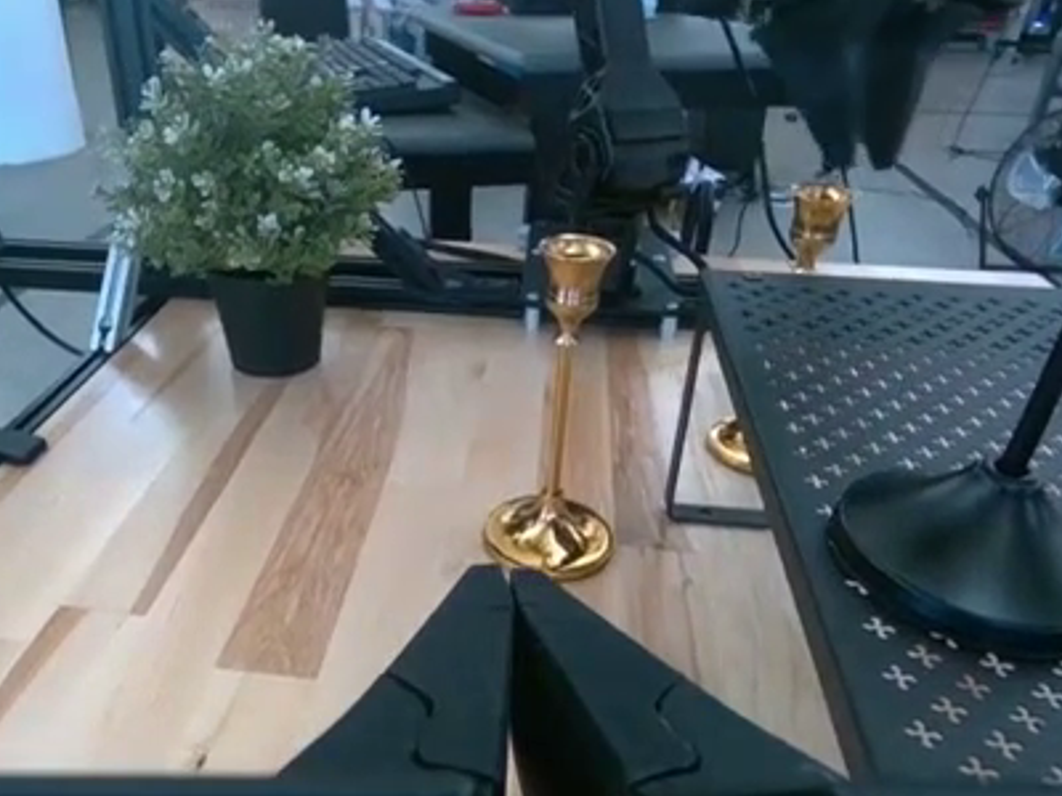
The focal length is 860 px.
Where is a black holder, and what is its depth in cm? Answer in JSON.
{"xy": [983, 566], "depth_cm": 20.7}
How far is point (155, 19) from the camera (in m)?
0.627
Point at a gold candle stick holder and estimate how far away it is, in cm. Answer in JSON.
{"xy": [816, 200], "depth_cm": 45.7}
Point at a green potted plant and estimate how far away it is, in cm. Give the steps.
Position in the image: (256, 176)
Edges: (124, 137), (350, 242)
Apparent size = sqrt((350 - 124)**2 + (242 - 137)**2) = 249 px
Real size ~ 14.7 cm
Depth = focal length * real size / apparent size = 860 * 14.7 / 249 = 50.8 cm
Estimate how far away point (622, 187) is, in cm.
61.8
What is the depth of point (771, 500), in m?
0.264
